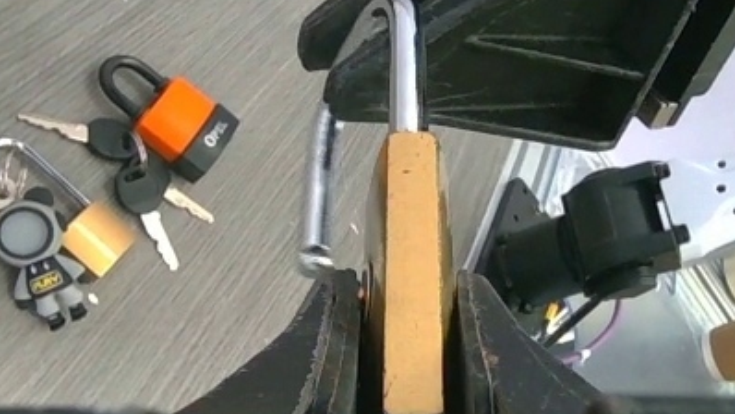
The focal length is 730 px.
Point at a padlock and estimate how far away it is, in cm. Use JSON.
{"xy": [183, 124], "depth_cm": 37.2}
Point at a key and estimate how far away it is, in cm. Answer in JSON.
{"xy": [109, 139], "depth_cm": 35.3}
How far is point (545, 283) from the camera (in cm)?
54.9
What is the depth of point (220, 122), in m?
0.387
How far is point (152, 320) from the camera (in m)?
0.343
